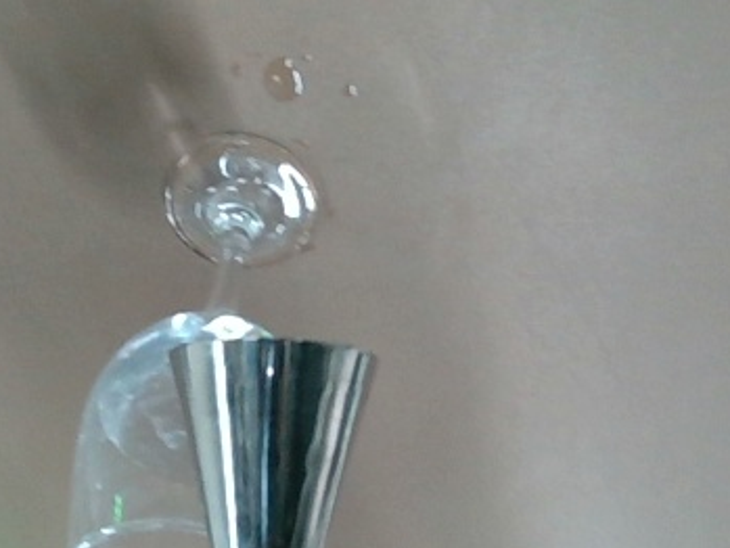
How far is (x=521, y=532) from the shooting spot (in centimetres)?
52.9

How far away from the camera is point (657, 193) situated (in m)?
0.37

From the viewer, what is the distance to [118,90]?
336 millimetres

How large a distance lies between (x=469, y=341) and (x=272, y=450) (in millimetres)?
296

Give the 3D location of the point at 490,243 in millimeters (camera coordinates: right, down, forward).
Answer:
(58, -14, 388)

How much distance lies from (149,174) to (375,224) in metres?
0.10

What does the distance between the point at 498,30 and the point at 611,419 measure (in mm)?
241

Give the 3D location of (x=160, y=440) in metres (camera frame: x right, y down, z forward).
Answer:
(-0.066, 0.054, 0.256)

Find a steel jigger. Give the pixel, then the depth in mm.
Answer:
(270, 461), 138 mm

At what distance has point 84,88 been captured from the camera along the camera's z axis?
1.098 ft

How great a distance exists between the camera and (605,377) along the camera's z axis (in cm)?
44.3

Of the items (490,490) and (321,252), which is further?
(490,490)

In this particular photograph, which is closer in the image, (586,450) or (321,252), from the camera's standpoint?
(321,252)

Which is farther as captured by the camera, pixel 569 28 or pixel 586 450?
pixel 586 450

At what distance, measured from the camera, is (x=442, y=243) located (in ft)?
1.27

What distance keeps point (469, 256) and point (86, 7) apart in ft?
0.65

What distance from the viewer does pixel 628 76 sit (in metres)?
0.34

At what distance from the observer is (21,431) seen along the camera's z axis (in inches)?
18.11
